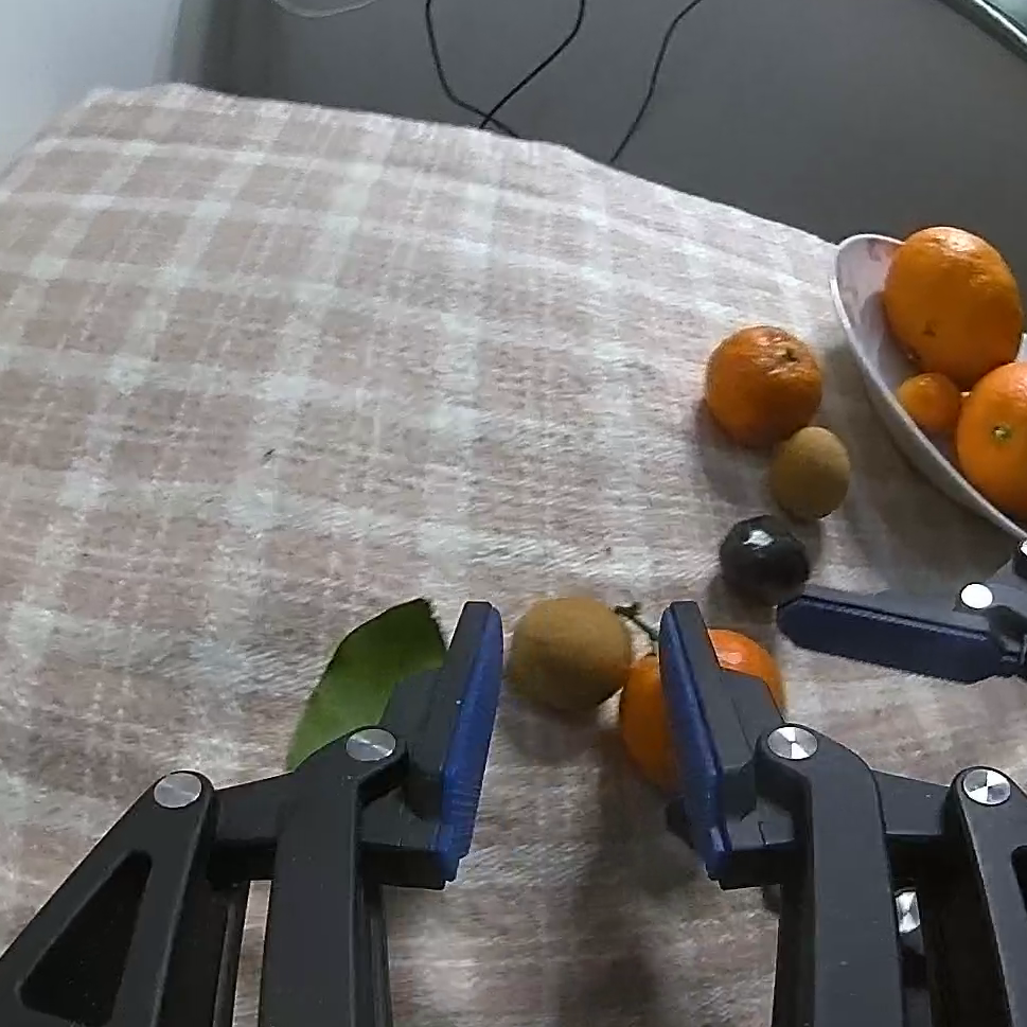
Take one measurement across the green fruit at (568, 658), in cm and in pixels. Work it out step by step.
Real span ≈ 2.6 cm
Edge pixels: (556, 709), (584, 596)
Span in the image = sqrt((584 - 556)^2 + (709 - 596)^2) = 116 px
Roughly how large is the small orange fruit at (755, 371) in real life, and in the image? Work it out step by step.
Real span ≈ 3.6 cm
Edge pixels: (733, 334), (791, 433)
Span in the image = sqrt((791 - 733)^2 + (433 - 334)^2) = 115 px
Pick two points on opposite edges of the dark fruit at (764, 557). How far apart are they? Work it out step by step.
Real span ≈ 2.2 cm
Edge pixels: (731, 589), (792, 533)
Span in the image = sqrt((792 - 731)^2 + (589 - 533)^2) = 83 px
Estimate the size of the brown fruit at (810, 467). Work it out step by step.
Real span ≈ 2.8 cm
Edge pixels: (810, 427), (810, 518)
Span in the image = 518 - 427 = 91 px
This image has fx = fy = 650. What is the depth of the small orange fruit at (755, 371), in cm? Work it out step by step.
Distance = focal length * real span / span in the image = 650 * 3.6 / 115 = 20.3 cm
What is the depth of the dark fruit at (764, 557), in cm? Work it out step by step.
Distance = focal length * real span / span in the image = 650 * 2.2 / 83 = 17.2 cm
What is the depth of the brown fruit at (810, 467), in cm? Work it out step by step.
Distance = focal length * real span / span in the image = 650 * 2.8 / 91 = 20.0 cm
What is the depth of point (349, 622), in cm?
13.5
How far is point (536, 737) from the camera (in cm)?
13.5
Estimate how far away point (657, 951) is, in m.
0.111
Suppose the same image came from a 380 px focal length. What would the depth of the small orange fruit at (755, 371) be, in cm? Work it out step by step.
Distance = focal length * real span / span in the image = 380 * 3.6 / 115 = 11.9 cm
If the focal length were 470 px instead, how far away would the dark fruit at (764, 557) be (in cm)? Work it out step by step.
Distance = focal length * real span / span in the image = 470 * 2.2 / 83 = 12.5 cm
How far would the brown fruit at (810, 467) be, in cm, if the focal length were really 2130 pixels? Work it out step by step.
Distance = focal length * real span / span in the image = 2130 * 2.8 / 91 = 65.5 cm
